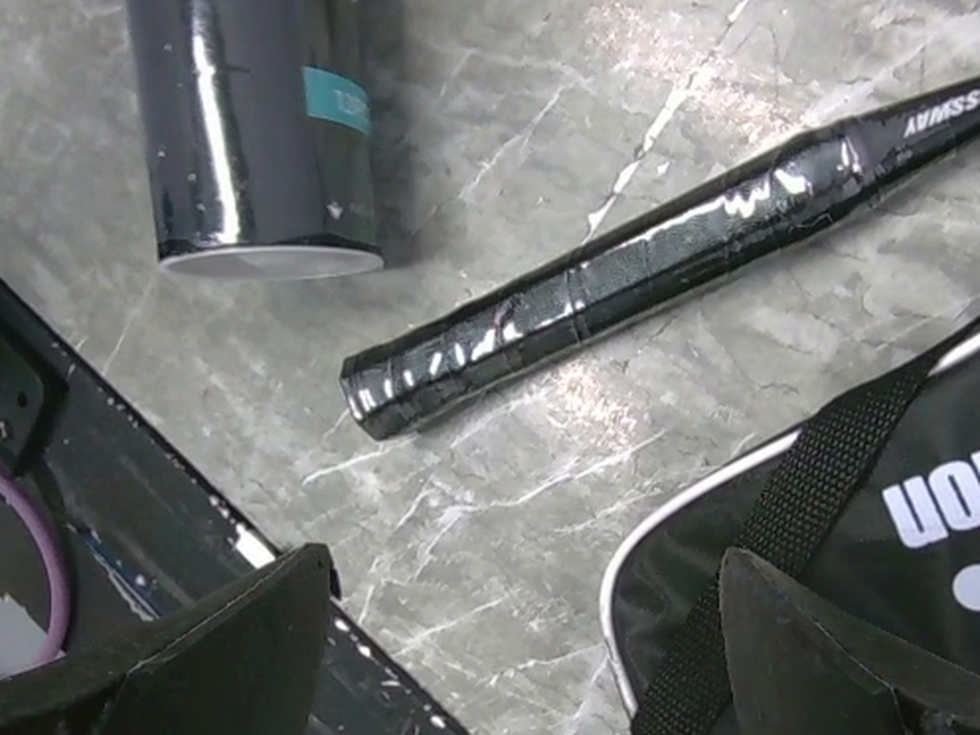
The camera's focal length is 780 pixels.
To find the black racket handle in a copy of this photo rotated 180 degrees, should you look on the right or left? Answer: left
In a left-right mirrored copy of the photo, which side of the black racket handle is the dark tube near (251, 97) on, right or left? Answer: right
Which edge of the image, right or left, is the gripper closer to than the dark tube is? Answer: right
